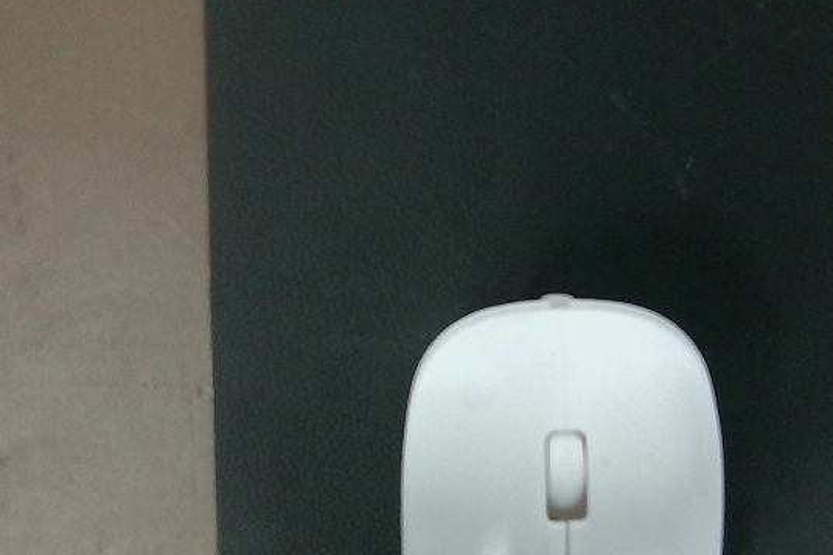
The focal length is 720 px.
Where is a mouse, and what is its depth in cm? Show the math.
Location: (561, 464)
Edges: (401, 511), (721, 511)
Size in pixels = 721 − 401 = 320 px
True size ≈ 6.0 cm
Depth = focal length × true size / size in pixels = 720 × 6.0 / 320 = 13.5 cm
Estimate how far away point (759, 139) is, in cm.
15.1
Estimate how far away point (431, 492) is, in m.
0.13
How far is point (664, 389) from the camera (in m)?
0.13
